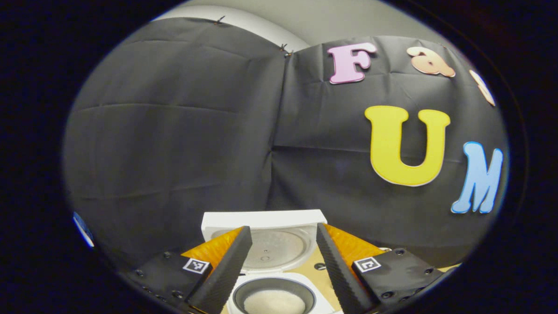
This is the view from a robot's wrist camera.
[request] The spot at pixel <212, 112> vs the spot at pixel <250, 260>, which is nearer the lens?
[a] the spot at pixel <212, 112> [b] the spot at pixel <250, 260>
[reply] b
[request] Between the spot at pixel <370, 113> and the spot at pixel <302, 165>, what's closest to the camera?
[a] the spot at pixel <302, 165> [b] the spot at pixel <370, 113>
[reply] b
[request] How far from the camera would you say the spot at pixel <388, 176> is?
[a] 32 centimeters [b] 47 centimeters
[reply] b
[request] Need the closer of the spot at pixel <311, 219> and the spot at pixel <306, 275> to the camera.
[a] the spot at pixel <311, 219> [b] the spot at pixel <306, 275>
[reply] a
